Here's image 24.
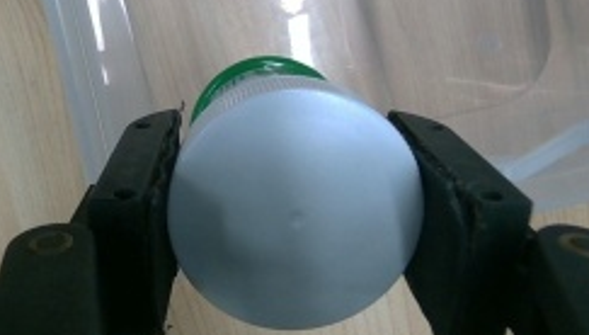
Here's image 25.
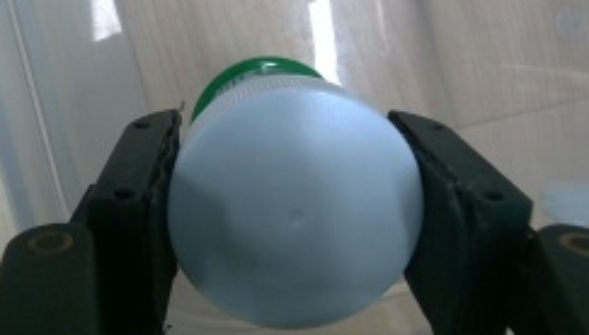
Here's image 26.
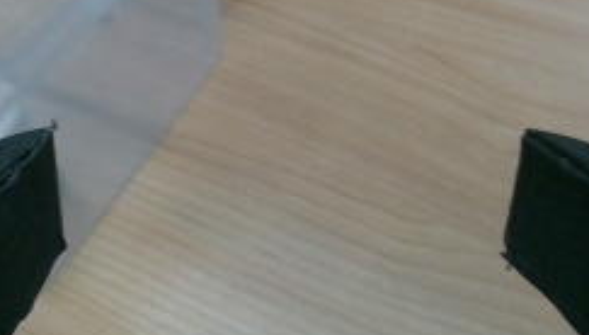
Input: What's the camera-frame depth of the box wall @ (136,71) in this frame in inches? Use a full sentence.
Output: The distance from the camera to the box wall @ (136,71) is 8.2 inches.
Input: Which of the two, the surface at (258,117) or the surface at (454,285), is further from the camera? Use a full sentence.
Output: Looking at the surface at (258,117) and the surface at (454,285), the one further back is the surface at (258,117).
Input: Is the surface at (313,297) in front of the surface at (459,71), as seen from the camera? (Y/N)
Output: Y
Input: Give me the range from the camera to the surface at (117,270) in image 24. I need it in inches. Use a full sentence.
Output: Looking through the camera, the surface at (117,270) in image 24 is about 2.9 inches away.
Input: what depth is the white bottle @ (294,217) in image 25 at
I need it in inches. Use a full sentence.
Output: The white bottle @ (294,217) in image 25 lies at roughly 3.2 inches from the camera.
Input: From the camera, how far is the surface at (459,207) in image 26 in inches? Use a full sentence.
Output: Seen from the camera, the surface at (459,207) in image 26 lies at a depth of 8.8 inches.
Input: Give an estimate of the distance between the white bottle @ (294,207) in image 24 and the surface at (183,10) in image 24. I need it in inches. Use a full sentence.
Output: Measured in 3D, the distance from the white bottle @ (294,207) in image 24 to the surface at (183,10) in image 24 is 5.9 inches.
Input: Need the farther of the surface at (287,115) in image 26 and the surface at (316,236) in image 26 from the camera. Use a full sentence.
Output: Of the two, the surface at (287,115) in image 26 and the surface at (316,236) in image 26, the farther is the surface at (287,115) in image 26.
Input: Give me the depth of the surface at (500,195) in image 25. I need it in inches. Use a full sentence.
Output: Along the camera's viewing axis, the surface at (500,195) in image 25 is 3.0 inches out.
